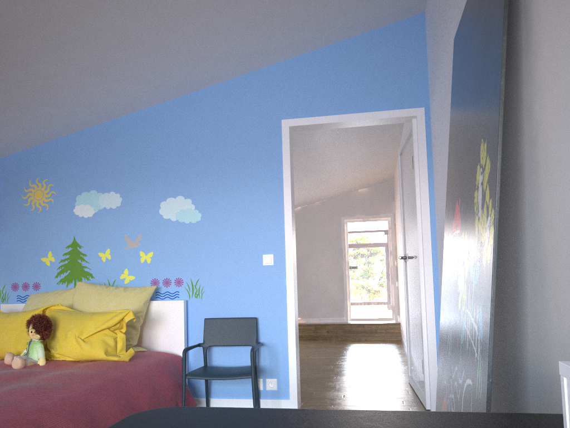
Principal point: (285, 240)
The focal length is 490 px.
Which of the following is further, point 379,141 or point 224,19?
point 379,141

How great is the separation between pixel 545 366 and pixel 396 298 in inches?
341

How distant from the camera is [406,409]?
347 cm

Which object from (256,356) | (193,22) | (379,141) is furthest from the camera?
(379,141)

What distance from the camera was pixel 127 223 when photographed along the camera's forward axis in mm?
3866

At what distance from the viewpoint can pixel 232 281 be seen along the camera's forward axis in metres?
3.68

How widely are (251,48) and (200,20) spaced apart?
1.80ft

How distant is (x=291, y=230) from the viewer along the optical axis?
361 cm

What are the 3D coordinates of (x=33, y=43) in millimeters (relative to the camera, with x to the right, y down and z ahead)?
(-1406, -1101, 2752)

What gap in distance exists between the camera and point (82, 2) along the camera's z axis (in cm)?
253

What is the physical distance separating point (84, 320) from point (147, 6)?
1.92 metres

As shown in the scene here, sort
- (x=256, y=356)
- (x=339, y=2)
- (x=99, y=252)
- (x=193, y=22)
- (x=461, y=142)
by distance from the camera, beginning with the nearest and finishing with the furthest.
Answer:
(x=461, y=142)
(x=193, y=22)
(x=339, y=2)
(x=256, y=356)
(x=99, y=252)

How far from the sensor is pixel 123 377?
2.83 m

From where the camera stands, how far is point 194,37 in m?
3.11

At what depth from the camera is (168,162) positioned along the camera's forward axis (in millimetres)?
3836

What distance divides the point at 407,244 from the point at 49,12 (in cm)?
302

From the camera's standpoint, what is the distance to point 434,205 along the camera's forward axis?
3.45m

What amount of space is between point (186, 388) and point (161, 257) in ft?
3.31

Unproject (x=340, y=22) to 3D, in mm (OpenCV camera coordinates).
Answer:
(380, -1500, 3377)

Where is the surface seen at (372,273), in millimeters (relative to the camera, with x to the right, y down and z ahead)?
(1769, 649, 9948)

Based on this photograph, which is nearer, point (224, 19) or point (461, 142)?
point (461, 142)

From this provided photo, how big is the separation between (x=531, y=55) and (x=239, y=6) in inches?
81.2
